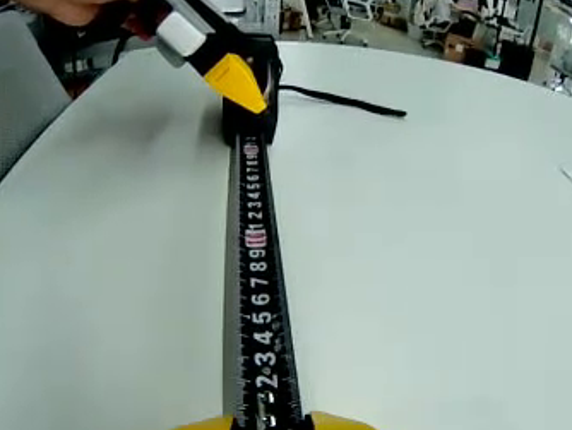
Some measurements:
A string stretched from point x=334, y=105 to point x=545, y=319 would measure 299 millimetres.
A string stretched from point x=262, y=394 to point x=2, y=292 would measure 166 millimetres.
A string stretched from point x=247, y=314 to point x=166, y=316 would measure 46 millimetres.
